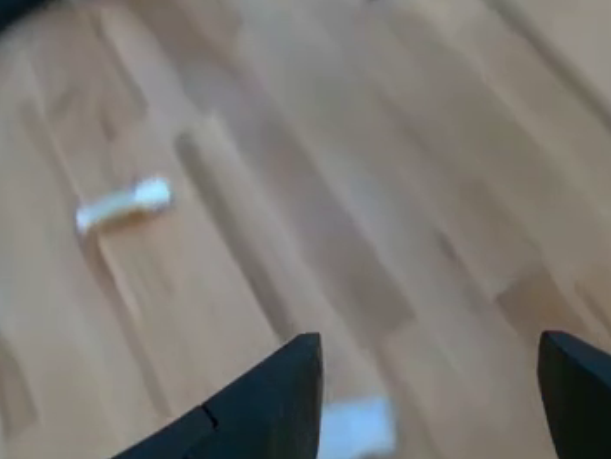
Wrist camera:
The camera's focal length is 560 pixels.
1. What's the distance from my viewpoint to the spot at pixel (360, 430)? Reply in plain English.
The camera is 344 mm from the spot at pixel (360, 430).
2. For the spot at pixel (328, 348) and the spot at pixel (261, 400), which is farther from the camera? Reply in plain English.
The spot at pixel (328, 348), I'd say.
3. Compute the depth of the spot at pixel (85, 193) in camera coordinates. Reply in plain English.
Estimated at 480 mm.
4. Judging by depth only, is the spot at pixel (566, 454) nearer to the viewer than the spot at pixel (238, 133)?
Yes
5. I'd like the distance from the camera to the spot at pixel (499, 58). Reply in plain English.
393 mm or so.
